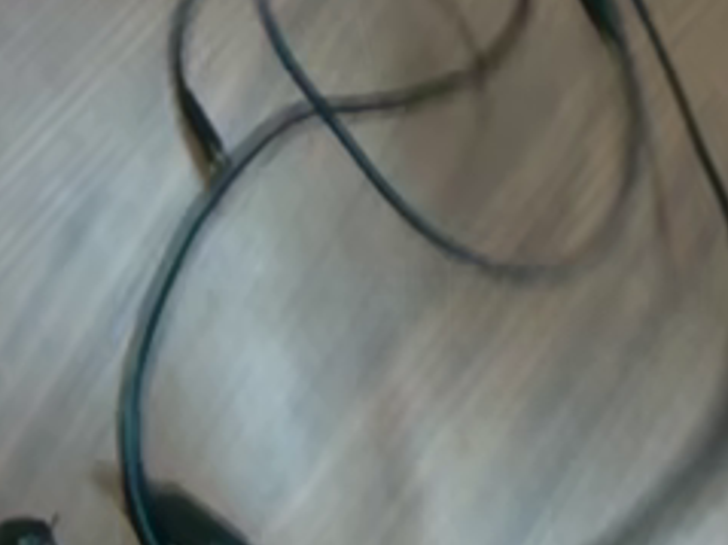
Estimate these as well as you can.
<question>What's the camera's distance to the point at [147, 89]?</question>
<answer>0.388 m.</answer>
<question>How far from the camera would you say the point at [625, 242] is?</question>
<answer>0.407 m.</answer>
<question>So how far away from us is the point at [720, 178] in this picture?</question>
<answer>0.418 m.</answer>
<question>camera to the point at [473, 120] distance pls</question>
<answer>0.405 m.</answer>
